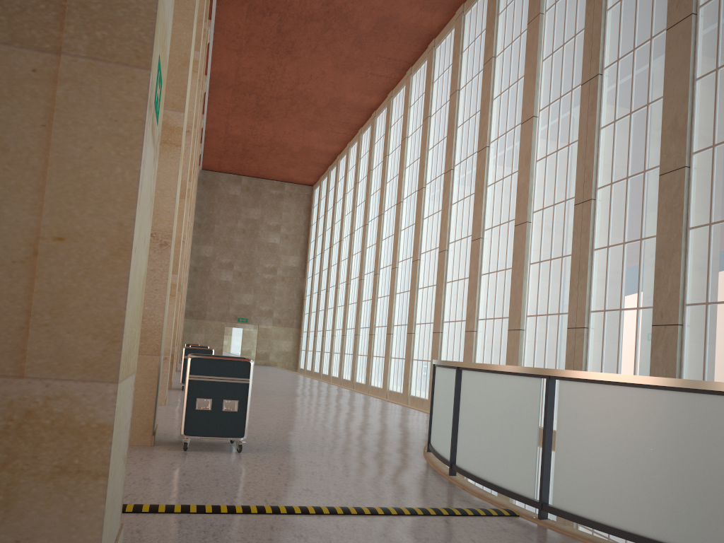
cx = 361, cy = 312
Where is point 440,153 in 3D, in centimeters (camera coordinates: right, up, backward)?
(360, 725, -2856)

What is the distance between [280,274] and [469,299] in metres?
36.8

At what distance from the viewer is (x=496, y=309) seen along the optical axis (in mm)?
21950

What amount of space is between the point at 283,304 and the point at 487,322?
37887 mm

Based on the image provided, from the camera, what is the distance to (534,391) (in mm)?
7592

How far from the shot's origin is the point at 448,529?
657 centimetres

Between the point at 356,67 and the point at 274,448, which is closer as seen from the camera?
the point at 274,448

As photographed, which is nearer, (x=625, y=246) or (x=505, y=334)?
(x=625, y=246)

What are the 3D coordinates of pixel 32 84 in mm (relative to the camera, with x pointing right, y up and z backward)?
(-2086, 1445, -3965)

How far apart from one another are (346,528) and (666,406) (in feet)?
11.1

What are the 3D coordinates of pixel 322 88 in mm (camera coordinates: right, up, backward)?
(-2340, 13343, -37304)

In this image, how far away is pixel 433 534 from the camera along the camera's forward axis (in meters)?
6.36

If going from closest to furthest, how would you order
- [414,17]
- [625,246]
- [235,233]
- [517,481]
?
[517,481]
[625,246]
[414,17]
[235,233]

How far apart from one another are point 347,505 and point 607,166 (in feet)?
43.0

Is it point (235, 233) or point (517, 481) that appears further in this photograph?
point (235, 233)

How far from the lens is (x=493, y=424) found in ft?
27.5

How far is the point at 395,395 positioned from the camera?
102 ft

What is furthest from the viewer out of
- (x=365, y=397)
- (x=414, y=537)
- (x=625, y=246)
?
(x=365, y=397)

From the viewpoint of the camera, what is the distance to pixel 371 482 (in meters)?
8.70

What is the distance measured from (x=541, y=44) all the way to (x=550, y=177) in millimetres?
4795

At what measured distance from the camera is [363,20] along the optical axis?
29.3 m

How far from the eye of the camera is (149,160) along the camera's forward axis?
4.67 m

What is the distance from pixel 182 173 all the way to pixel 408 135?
740 inches
